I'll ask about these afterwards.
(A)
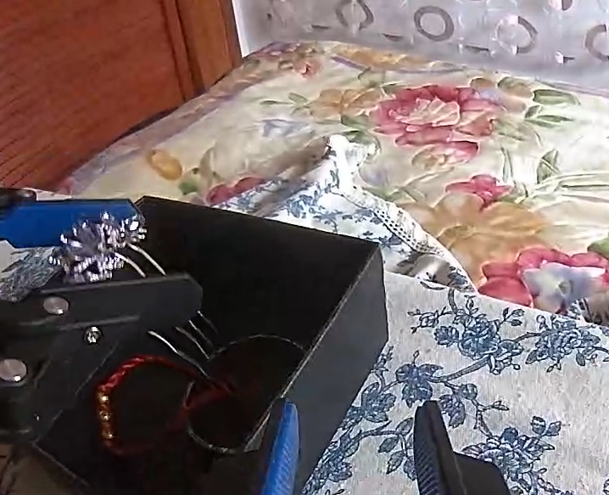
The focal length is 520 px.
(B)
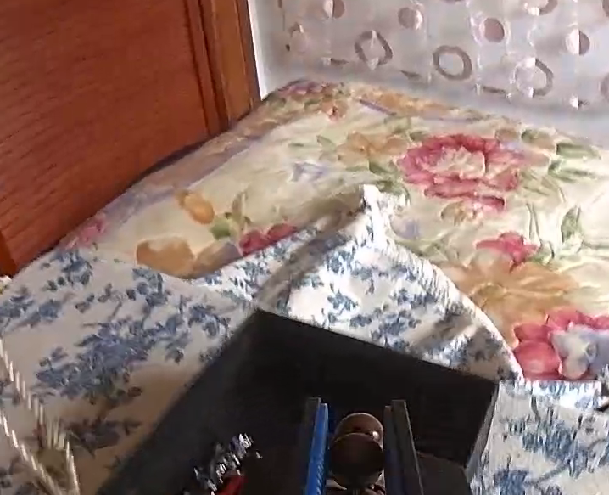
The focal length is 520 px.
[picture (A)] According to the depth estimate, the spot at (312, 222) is twenty-nine inches from the camera.
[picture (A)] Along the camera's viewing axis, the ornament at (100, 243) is seven inches out.
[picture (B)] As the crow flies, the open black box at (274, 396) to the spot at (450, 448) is four inches.
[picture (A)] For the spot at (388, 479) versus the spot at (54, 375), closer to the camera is the spot at (54, 375).
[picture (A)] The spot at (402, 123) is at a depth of forty inches.
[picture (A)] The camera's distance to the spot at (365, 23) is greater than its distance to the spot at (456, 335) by sixty-nine inches.
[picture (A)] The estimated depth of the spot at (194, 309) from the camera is six inches.
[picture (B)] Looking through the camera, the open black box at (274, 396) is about eleven inches away.
